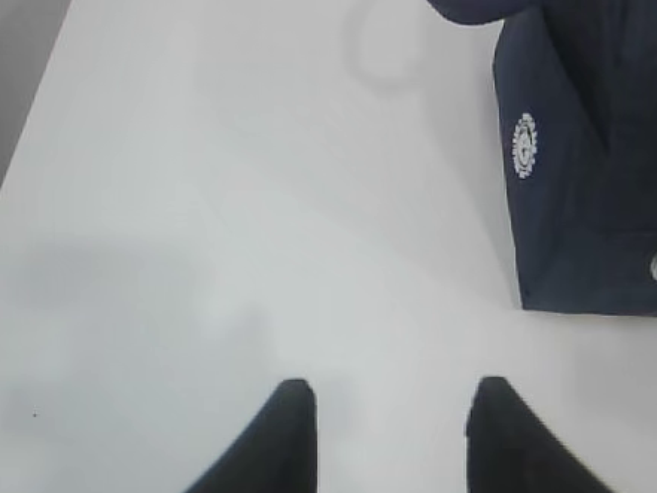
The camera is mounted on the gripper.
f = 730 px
What's the camera depth reading for the surface at (231, 408)?
A) 54.9 centimetres B) 36.2 centimetres
B
How far is the surface at (310, 109) from where the picture was taken?
A) 47.7 centimetres B) 99.4 centimetres
A
Work out how far the surface at (453, 78) is from the camera's viewpoint.
A) 98.1 centimetres B) 48.7 centimetres
B
I'd like the distance from the camera to the surface at (568, 127).
A) 51.5 centimetres B) 32.9 centimetres
B
what is distance of the surface at (267, 471) to the camera
A) 2.5 centimetres B) 1.3 centimetres C) 4.7 centimetres D) 8.8 centimetres
D
Give me the depth of the surface at (620, 81).
A) 28.6 centimetres B) 16.9 centimetres
A
